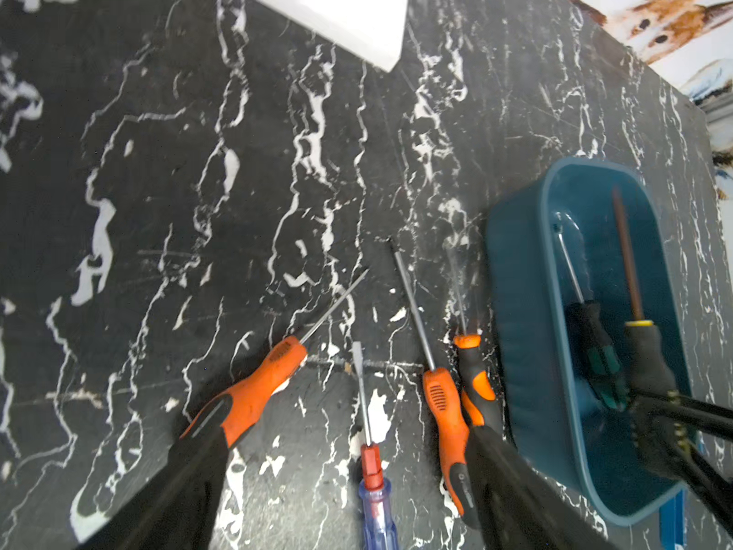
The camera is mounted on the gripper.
Any orange screwdrivers in view?
Yes.
Who is nearer to the camera, the point at <317, 399> or the point at <597, 154>?
Comparing the point at <317, 399> with the point at <597, 154>, the nearer to the camera is the point at <317, 399>.
Does this frame include the desktop?
Yes.
Tell me the distance from the viewpoint to the blue screwdriver located at <378, 505>.
In this image, the depth of the blue screwdriver located at <378, 505> is roughly 0.191 meters.
The point at <292, 56> is how far from the camera?
The range from the camera to the point at <292, 56> is 0.220 meters.
